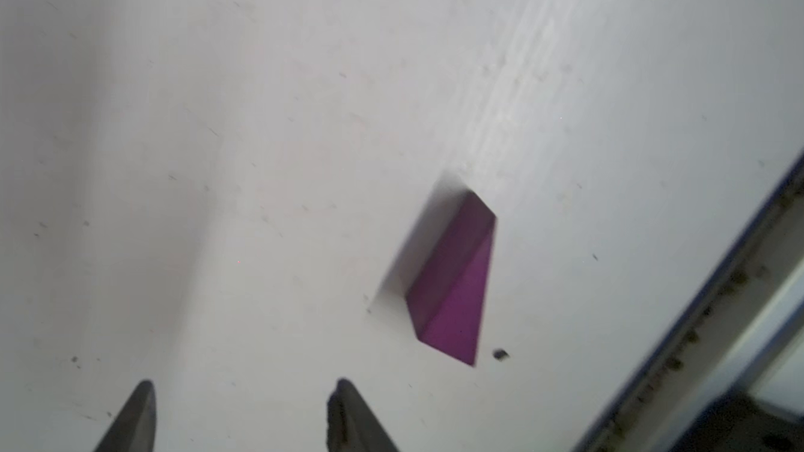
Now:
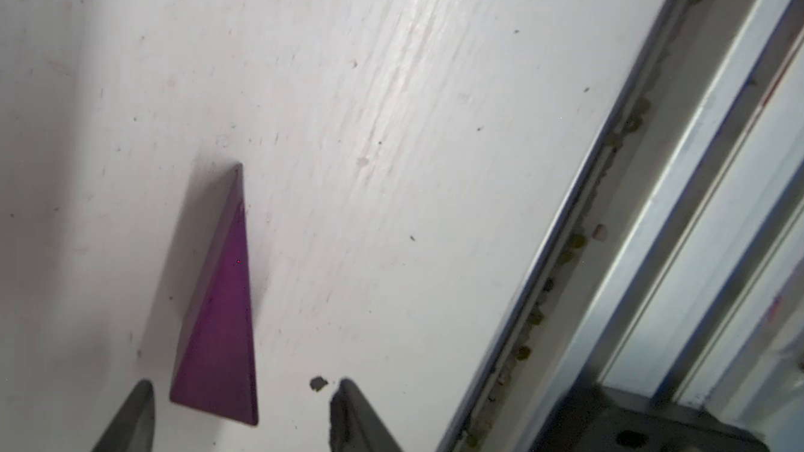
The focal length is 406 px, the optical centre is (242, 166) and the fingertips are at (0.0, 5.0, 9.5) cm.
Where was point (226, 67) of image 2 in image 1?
[471, 126]
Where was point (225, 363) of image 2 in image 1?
[459, 322]
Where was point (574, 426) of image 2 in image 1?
[720, 427]
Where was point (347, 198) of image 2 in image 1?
[547, 221]
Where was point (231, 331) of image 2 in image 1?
[467, 302]
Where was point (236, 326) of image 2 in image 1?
[472, 298]
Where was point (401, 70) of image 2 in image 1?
[603, 137]
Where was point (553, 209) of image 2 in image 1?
[719, 250]
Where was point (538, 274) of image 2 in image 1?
[699, 302]
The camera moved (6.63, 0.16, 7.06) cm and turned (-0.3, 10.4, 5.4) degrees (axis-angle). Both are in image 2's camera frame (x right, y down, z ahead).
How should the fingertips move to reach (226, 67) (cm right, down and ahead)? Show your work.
Same point in image 1: (471, 126)
Lens distortion: small
Without the rotation = (471, 126) rotated by (0.3, -10.4, -5.4) degrees = (378, 111)
Parallax in x = 378 - 226 = 152 px
Pixels from centre = 378 - 242 = 136 px
Depth = (focal length × move right - pixels from centre × move ahead) / parallax = (406 × 6.63 - 136 × 7.06) / 152 = (2691.78 - 960.16) / 152 = 1731.62 / 152 = 11.4 cm
Right of the camera ≈ -0.4 cm
Down from the camera ≈ -2.6 cm
From the fingertips = (right, down, depth) - fingertips = (-0.4, -2.6, 11.4) - (0.0, 5.0, 9.5) = (-0.4, -7.6, 1.9) cm
Between the fingers? no
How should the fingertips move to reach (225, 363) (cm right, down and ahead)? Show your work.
Same point in image 1: (459, 322)
Lens distortion: small
Without the rotation = (459, 322) rotated by (0.3, -10.4, -5.4) degrees = (384, 292)
Parallax in x = 384 - 225 = 159 px
Pixels from centre = 384 - 242 = 142 px
Depth = (focal length × move right - pixels from centre × move ahead) / parallax = (406 × 6.63 - 142 × 7.06) / 159 = (2691.78 - 1002.52) / 159 = 1689.26 / 159 = 10.6 cm
Right of the camera ≈ -0.4 cm
Down from the camera ≈ 4.8 cm
From the fingertips = (right, down, depth) - fingertips = (-0.4, 4.8, 10.6) - (0.0, 5.0, 9.5) = (-0.4, -0.2, 1.1) cm
Between the fingers? maybe
